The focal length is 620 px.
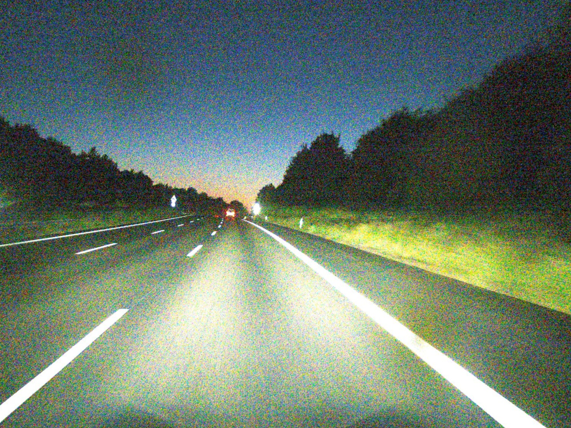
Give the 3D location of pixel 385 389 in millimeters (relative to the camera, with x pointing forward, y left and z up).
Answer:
(5523, -880, -1484)

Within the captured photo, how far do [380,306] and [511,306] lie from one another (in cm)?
224

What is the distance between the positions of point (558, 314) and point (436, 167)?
841 inches

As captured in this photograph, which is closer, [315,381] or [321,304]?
[315,381]

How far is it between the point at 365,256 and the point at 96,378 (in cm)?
1673

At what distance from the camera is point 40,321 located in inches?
329

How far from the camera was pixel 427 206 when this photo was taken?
1143 inches

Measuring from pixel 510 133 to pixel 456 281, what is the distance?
14637mm

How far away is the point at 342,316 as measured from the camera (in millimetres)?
9346

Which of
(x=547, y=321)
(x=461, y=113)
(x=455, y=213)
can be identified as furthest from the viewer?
(x=461, y=113)

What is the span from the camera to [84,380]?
18.0 feet

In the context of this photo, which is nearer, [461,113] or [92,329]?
[92,329]

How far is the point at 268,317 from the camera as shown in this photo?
8886mm

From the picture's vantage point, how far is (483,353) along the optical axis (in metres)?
6.90

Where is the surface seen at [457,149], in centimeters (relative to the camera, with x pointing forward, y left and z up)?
(3002, -826, 296)

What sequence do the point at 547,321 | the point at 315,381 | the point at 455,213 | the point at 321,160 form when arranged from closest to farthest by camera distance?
the point at 315,381, the point at 547,321, the point at 455,213, the point at 321,160

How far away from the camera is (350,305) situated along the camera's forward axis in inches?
402

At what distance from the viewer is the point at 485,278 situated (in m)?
13.9

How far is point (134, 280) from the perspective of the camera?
521 inches

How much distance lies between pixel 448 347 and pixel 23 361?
458 cm

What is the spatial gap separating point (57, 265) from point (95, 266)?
42.6 inches

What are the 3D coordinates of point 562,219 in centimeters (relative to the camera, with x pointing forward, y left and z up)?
(1849, -810, -15)
